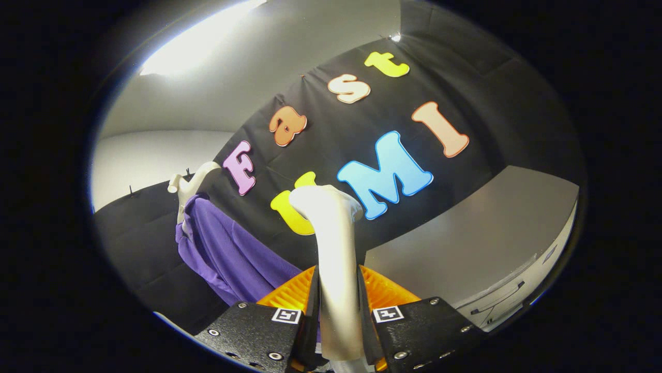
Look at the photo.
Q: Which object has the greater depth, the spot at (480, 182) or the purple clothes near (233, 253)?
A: the spot at (480, 182)
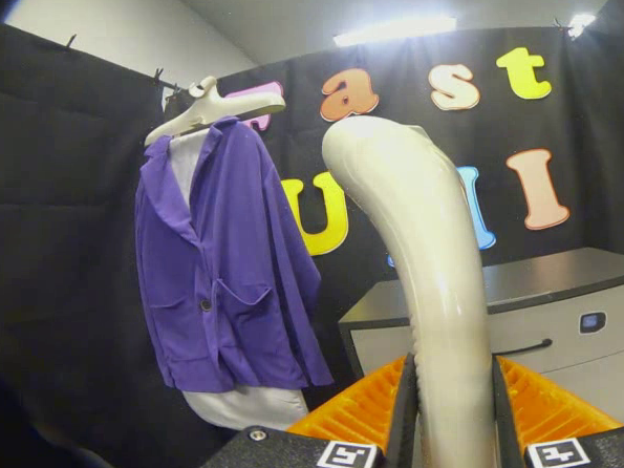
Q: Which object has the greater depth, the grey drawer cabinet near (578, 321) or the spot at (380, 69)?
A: the spot at (380, 69)
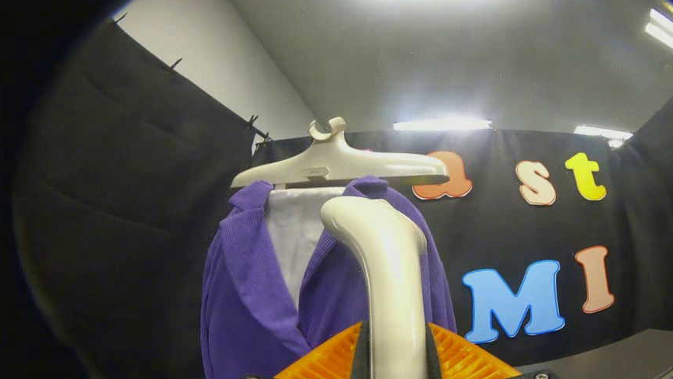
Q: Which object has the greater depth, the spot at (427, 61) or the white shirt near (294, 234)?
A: the spot at (427, 61)
